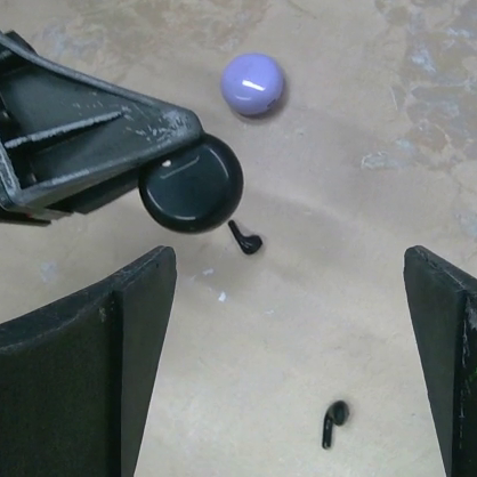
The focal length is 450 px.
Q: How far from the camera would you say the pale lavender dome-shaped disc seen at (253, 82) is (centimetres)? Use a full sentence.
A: The range from the camera to the pale lavender dome-shaped disc seen at (253, 82) is 34.3 cm.
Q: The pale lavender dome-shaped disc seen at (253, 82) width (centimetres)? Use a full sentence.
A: From the image, the width of the pale lavender dome-shaped disc seen at (253, 82) is estimated at 5.0 cm.
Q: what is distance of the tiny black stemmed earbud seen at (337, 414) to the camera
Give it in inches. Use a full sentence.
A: The tiny black stemmed earbud seen at (337, 414) lies at roughly 11.3 in from the camera.
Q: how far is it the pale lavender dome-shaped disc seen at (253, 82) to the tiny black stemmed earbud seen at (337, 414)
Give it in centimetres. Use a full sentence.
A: Measured point to point, the pale lavender dome-shaped disc seen at (253, 82) and the tiny black stemmed earbud seen at (337, 414) are 24.3 cm apart.
